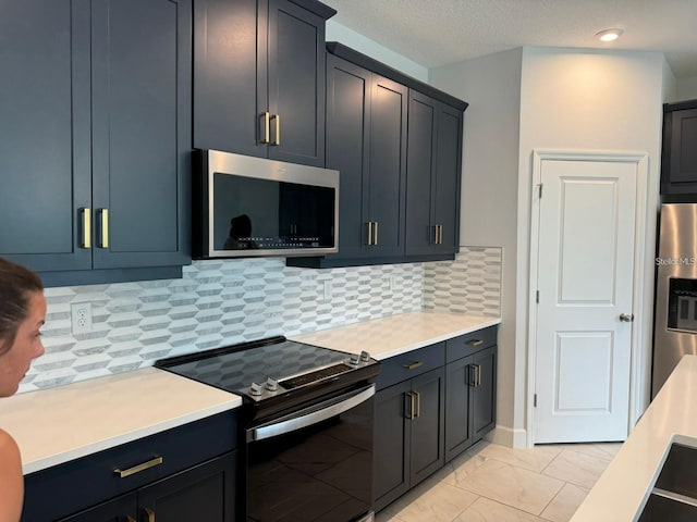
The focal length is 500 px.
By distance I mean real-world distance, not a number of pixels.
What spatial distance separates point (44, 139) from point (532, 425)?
3315 mm

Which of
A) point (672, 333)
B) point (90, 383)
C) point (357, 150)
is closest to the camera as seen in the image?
point (90, 383)

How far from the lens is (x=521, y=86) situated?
3396 millimetres

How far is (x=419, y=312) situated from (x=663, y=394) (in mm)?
1974

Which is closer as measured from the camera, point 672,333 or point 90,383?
point 90,383

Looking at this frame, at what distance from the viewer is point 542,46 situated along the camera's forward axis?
10.9ft

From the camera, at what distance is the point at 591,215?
3.39m

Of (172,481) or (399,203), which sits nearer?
(172,481)

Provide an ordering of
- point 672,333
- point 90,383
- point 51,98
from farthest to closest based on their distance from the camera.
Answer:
point 672,333
point 90,383
point 51,98

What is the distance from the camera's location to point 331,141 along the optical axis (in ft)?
8.23

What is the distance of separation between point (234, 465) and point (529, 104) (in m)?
2.92

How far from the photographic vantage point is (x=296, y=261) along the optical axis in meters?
2.63

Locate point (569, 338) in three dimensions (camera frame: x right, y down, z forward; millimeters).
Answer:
(1522, 537, 3443)

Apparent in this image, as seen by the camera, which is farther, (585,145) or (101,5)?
(585,145)

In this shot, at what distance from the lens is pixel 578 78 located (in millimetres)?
3359

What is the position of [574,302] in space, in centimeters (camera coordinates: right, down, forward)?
(155, 29, 343)

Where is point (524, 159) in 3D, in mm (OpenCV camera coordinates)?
(1201, -695, 3406)

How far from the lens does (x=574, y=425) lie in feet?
11.4

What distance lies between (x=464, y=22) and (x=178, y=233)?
218 centimetres

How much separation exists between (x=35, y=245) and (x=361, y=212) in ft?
5.37

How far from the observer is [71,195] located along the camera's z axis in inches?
61.2

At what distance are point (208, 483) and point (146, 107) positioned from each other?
4.28 ft

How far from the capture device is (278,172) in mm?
2117
